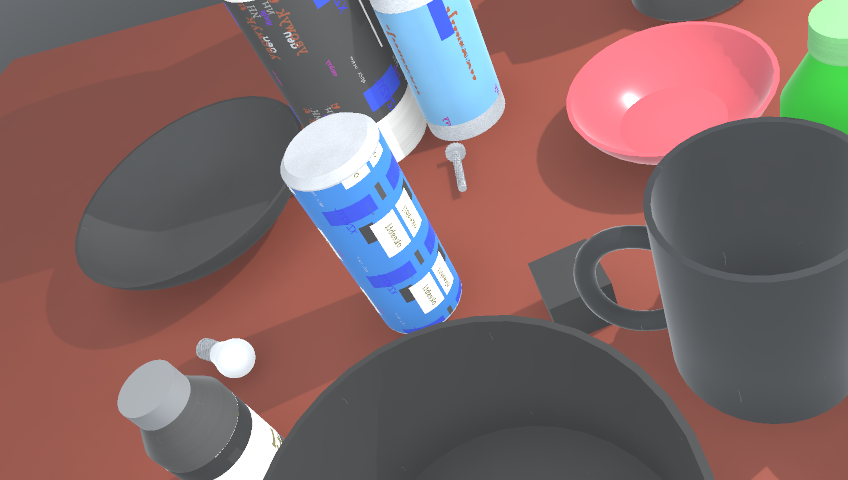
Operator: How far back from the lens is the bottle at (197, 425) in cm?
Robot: 33.3cm.
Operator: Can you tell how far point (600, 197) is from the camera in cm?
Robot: 43.9cm.
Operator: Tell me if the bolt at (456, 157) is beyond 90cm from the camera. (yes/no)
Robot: No.
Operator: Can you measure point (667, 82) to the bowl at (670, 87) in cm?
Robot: 0.4cm.
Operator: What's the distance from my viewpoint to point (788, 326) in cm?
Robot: 26.1cm.
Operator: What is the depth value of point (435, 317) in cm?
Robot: 41.0cm.
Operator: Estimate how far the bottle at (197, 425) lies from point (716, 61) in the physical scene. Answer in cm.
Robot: 37.7cm.
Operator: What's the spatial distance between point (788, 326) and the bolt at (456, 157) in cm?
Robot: 27.6cm.
